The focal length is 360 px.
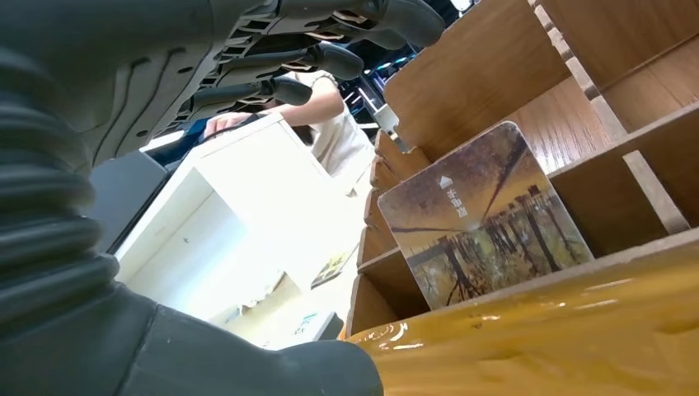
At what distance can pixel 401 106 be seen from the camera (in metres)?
0.210

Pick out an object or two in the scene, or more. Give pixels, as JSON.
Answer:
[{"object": "key card", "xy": [487, 223]}]

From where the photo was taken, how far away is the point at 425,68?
19.7 centimetres
